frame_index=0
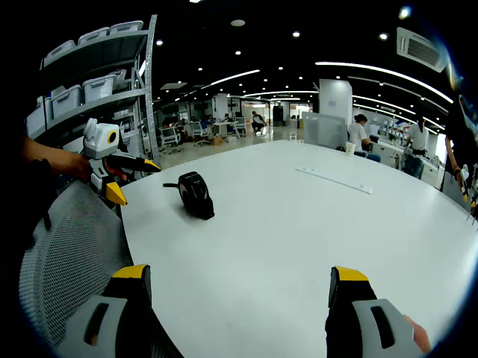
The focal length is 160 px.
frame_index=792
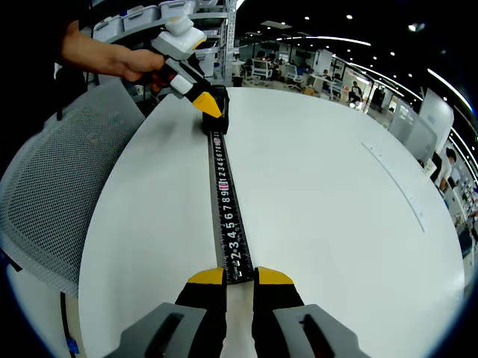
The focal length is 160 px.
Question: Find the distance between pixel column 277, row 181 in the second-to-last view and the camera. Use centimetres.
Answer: Roughly 46.8 cm.

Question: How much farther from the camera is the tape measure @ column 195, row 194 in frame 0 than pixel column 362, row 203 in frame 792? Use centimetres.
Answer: 12.6 cm.

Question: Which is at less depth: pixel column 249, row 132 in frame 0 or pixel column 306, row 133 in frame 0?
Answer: Pixel column 306, row 133 in frame 0.

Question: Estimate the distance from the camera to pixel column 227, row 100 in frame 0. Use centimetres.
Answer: Roughly 483.9 cm.

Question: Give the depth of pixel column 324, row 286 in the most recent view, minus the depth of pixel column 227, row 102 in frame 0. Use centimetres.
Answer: -475.9 cm.

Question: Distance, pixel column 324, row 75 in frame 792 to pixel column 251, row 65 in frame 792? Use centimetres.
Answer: Roughly 238.3 cm.

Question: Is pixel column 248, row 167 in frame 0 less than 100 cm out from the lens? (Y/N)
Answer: Y.

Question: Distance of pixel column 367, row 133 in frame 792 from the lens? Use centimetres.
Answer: Roughly 39.1 cm.

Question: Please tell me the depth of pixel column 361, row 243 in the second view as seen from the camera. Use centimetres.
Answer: Roughly 14.5 cm.

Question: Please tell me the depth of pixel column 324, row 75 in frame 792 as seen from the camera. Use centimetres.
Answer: Roughly 354.0 cm.

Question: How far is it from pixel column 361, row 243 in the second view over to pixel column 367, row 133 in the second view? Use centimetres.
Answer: Roughly 45.8 cm.

